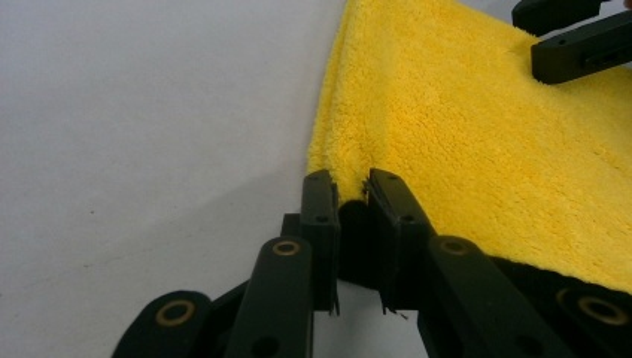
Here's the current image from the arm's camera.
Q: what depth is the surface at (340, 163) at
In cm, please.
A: Measured from the camera, the surface at (340, 163) is 9.7 cm away.
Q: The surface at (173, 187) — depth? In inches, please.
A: In camera coordinates, the surface at (173, 187) has a depth of 4.2 in.
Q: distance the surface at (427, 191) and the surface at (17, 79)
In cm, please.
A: A string stretched from the surface at (427, 191) to the surface at (17, 79) would measure 14.1 cm.
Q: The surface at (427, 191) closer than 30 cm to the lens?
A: Yep
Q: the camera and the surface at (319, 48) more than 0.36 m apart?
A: Nope
